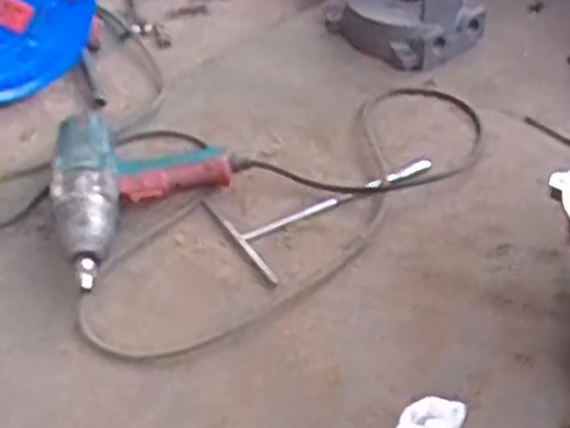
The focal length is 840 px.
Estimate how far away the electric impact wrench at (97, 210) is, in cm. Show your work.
Edge pixels: (74, 277), (226, 158)
Actual span across the view: about 23.4 cm
Span in pixels = sqrt((226 - 74)^2 + (277 - 158)^2) = 193 px
Distance = focal length * actual span / span in pixels = 840 * 23.4 / 193 = 101.8 cm
